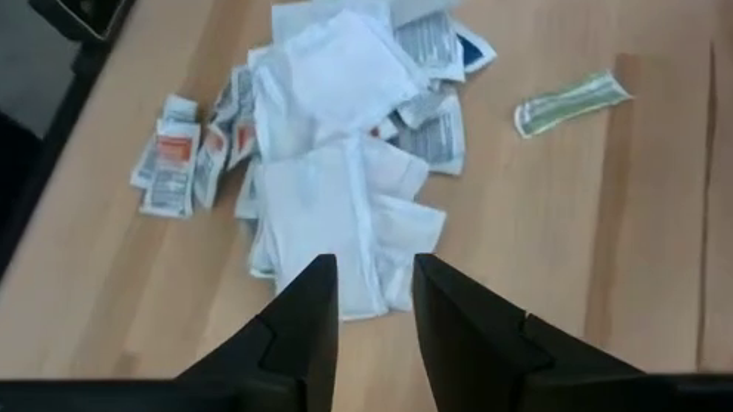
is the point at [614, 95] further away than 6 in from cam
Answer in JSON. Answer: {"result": true}
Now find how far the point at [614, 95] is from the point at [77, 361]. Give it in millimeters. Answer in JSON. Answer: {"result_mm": 318}
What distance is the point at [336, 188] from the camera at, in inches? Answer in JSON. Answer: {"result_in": 8.5}
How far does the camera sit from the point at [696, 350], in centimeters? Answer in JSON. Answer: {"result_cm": 21.0}
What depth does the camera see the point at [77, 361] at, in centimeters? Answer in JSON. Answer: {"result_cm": 25.3}
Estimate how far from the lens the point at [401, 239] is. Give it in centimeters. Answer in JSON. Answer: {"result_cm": 22.3}
